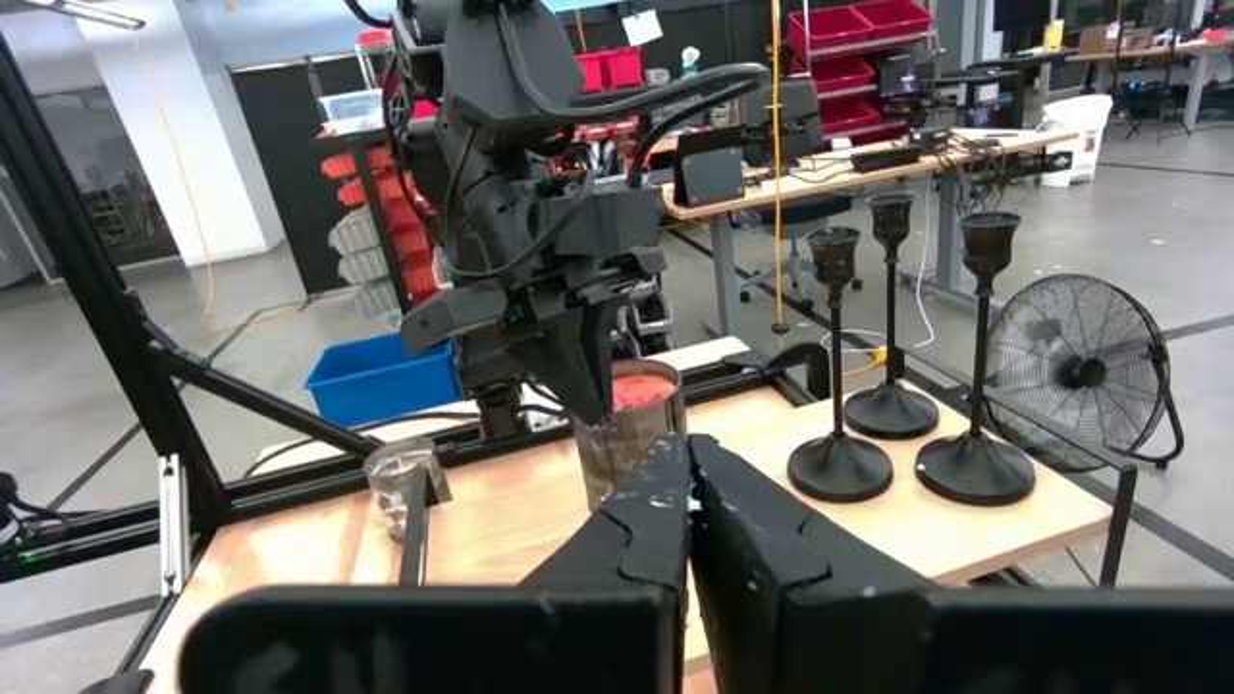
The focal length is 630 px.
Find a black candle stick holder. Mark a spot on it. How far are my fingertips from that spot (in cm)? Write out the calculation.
Where the fingertips would meet: at (681, 459), depth ≈ 10.9 cm
Black candle stick holder: at (889, 413), depth ≈ 46.7 cm
Forward = object depth - fingertip depth = 46.7 - 10.9 = 35.8 cm
Right of the fingertips ≈ 19.1 cm
Down from the fingertips ≈ 2.7 cm
Distance = √(forward² + right² + down²) = √(35.8² + 19.1² + 2.7²) = 40.7 cm
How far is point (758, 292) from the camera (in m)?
3.536
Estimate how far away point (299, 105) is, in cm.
440.2
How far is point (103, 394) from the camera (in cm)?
340.4
